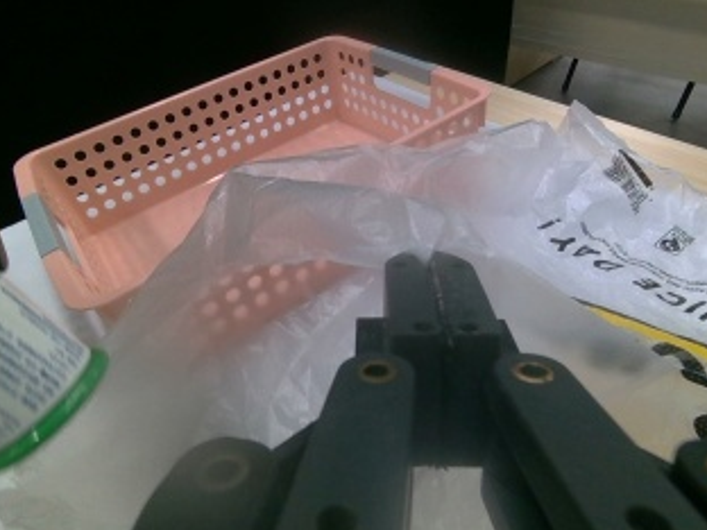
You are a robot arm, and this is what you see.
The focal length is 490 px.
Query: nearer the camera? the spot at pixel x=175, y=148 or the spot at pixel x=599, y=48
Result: spot at pixel x=175, y=148
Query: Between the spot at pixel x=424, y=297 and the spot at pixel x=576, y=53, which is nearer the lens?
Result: spot at pixel x=424, y=297
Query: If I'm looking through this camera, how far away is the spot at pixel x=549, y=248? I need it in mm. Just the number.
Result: 323
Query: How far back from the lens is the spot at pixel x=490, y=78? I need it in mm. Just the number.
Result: 1398
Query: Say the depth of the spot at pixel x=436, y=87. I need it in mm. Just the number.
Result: 380
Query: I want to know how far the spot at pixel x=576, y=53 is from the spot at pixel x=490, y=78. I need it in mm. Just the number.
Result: 317
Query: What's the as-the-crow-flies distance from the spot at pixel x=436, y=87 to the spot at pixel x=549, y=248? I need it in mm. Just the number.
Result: 155
